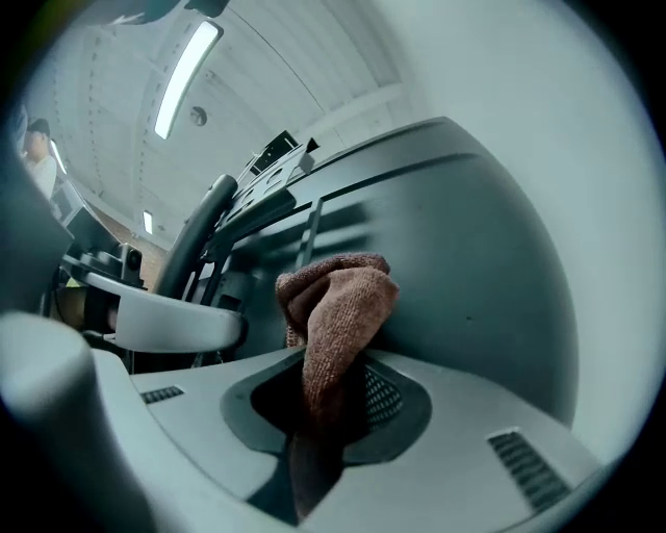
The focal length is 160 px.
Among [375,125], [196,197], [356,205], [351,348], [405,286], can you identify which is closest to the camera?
[351,348]

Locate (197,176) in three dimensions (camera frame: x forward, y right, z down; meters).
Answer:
(1.678, -1.970, -1.315)

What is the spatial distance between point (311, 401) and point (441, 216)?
0.604 ft

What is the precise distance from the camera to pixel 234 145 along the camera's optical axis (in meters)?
1.35

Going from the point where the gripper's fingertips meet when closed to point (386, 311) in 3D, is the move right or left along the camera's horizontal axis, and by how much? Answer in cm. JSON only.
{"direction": "right", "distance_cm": 3.9}

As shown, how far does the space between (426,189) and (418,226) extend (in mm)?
56

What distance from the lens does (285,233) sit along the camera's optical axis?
270 mm

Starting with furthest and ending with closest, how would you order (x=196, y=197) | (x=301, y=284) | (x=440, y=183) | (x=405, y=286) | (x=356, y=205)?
1. (x=196, y=197)
2. (x=356, y=205)
3. (x=440, y=183)
4. (x=405, y=286)
5. (x=301, y=284)

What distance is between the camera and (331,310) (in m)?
0.08

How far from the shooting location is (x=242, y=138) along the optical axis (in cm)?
129.8

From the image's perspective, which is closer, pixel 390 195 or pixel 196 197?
pixel 390 195

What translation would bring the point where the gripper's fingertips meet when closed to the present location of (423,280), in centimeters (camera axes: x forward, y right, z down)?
(1.4, 8.3, -4.1)

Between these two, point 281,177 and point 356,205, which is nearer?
point 281,177

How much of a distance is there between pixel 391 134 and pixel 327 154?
1.56 metres

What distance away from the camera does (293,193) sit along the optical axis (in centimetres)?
34.4

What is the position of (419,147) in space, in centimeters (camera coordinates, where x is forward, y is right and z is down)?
(19.5, 13.9, -19.0)

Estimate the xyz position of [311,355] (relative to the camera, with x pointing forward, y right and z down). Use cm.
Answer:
(7.4, -1.1, 4.6)

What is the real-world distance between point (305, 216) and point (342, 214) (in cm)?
8.2

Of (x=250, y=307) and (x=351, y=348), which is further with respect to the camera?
(x=250, y=307)

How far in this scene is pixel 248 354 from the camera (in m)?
0.19

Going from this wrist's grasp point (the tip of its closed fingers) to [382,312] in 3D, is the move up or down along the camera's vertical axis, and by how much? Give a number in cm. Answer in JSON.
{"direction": "up", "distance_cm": 2.6}

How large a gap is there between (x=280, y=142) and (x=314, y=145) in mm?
430

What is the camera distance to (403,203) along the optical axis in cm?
16.6

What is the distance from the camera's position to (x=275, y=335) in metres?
0.18

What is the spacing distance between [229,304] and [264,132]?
1.85m

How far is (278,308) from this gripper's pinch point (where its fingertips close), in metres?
0.11

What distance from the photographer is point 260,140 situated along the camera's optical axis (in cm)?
132.7
